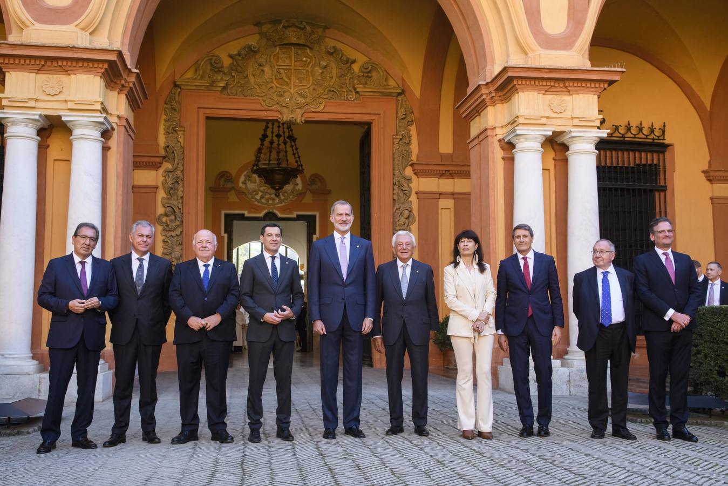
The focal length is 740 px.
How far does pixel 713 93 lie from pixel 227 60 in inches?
337

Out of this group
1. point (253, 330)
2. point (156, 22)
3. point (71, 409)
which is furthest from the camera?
point (156, 22)

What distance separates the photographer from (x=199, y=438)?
18.2ft

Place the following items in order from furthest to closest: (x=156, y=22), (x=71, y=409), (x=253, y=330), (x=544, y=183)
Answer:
(x=156, y=22) → (x=544, y=183) → (x=71, y=409) → (x=253, y=330)

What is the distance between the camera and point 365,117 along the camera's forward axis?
506 inches

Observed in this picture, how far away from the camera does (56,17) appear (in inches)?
325

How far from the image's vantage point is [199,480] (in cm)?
412

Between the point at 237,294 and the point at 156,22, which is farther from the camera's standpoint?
the point at 156,22

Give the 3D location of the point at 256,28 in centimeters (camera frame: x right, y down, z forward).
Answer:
(-184, -368, 1266)

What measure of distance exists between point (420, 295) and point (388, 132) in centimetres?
741

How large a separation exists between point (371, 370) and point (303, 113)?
4496 millimetres

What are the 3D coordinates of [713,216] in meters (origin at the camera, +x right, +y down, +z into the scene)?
(6.15, -0.46, 13.00)

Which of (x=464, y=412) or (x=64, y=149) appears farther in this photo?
(x=64, y=149)

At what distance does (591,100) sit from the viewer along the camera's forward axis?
9070 mm

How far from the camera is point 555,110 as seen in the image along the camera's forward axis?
8.97 metres

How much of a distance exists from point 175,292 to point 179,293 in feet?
0.09

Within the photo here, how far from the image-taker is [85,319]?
17.4 feet

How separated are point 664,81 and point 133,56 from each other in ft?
30.4

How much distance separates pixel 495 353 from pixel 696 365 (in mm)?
2626

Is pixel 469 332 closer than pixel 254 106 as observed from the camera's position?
Yes

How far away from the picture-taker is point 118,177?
28.5 feet

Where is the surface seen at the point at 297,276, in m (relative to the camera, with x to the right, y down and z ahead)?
(-0.51, 0.26, 5.72)

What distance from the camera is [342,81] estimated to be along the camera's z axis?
1282 centimetres
